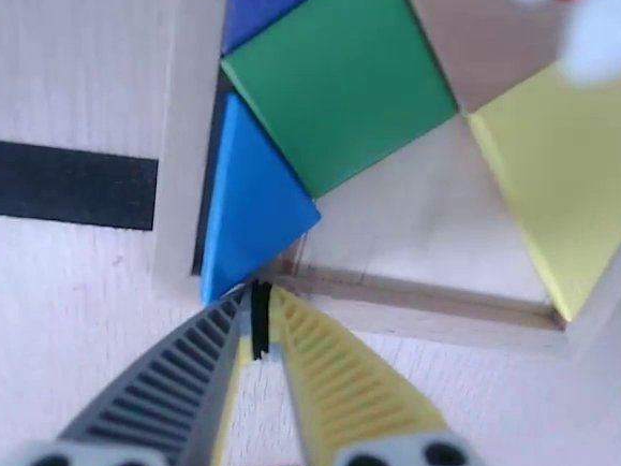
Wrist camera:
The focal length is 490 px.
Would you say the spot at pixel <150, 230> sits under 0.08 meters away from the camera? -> No
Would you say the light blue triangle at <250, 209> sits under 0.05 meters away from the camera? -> No
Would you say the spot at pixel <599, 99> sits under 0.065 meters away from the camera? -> No
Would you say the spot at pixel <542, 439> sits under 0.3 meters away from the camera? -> Yes
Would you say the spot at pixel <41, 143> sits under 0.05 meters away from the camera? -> No
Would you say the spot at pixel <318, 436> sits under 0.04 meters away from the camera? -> No
